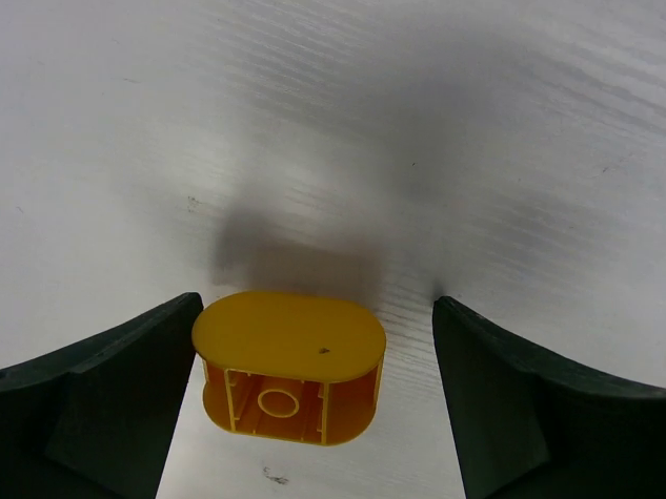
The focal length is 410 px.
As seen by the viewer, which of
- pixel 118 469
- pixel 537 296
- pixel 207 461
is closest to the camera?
pixel 118 469

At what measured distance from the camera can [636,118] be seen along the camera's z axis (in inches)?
4.35

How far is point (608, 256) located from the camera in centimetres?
13.1

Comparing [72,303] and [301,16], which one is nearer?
[301,16]

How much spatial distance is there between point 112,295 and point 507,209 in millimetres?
154

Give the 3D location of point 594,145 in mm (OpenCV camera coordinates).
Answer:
(73, -29, 115)

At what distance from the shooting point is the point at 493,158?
0.395 feet

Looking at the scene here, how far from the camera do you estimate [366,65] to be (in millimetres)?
113

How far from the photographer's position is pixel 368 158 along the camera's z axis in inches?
4.94

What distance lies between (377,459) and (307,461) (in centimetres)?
3.6

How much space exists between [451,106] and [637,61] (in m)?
0.05

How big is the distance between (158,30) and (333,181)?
0.07 m

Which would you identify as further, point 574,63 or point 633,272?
point 633,272

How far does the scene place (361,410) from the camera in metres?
0.14

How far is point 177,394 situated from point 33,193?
0.09 meters

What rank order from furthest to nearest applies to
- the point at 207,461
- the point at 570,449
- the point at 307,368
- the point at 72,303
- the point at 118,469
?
the point at 207,461 → the point at 72,303 → the point at 307,368 → the point at 118,469 → the point at 570,449

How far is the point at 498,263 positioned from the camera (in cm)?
13.7

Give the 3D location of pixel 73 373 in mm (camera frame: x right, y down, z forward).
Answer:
(-49, 23, 76)

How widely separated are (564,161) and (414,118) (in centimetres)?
4.5

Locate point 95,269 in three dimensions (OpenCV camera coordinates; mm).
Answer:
(-95, 8, 162)

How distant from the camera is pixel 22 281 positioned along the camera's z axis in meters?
0.17

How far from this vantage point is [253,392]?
0.14 m
